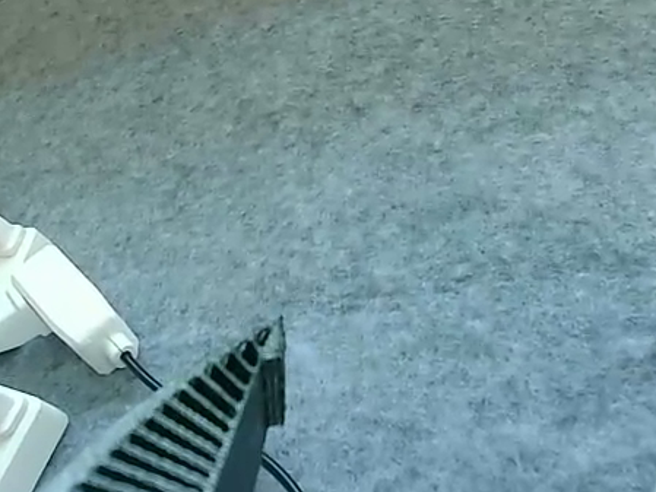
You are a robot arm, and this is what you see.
farther of the spot at (501,186) and the spot at (124,137) = The spot at (124,137).
farther of the spot at (626,54) and the spot at (325,462) = The spot at (626,54).
distance between the spot at (25,343) and the spot at (463,212) = 178 mm.
sensor-to-spot at (119,272) distance = 270 mm.
